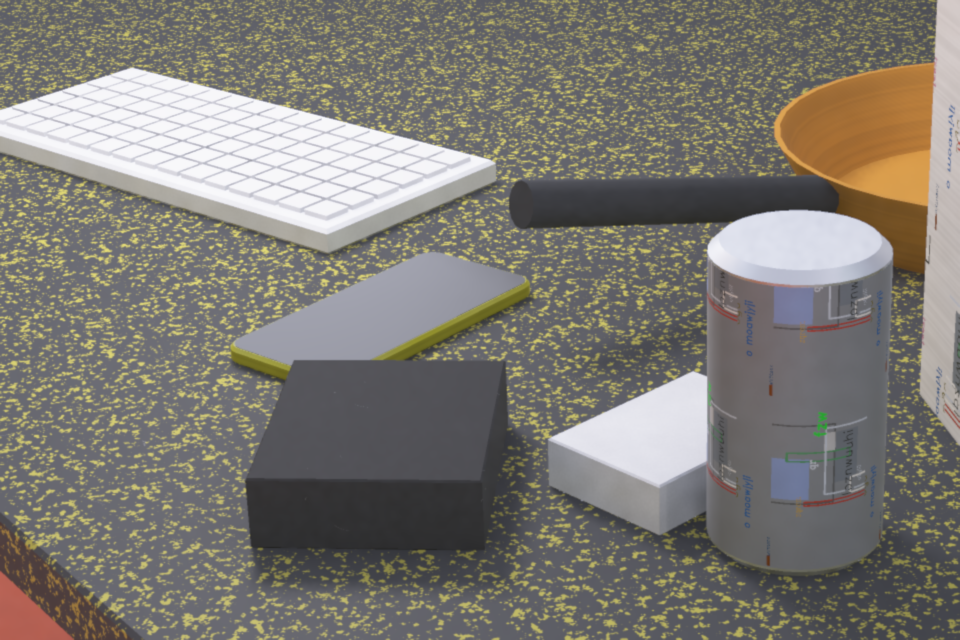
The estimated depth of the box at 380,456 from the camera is 0.862 m.
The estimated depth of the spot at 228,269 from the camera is 1.124 m.
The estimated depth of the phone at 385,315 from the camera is 1.043 m.
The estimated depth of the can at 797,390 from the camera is 0.792 m.
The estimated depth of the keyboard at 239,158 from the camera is 1.227 m.
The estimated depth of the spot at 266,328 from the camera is 1.034 m.
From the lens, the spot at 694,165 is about 1.239 m away.
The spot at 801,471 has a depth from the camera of 0.804 m.
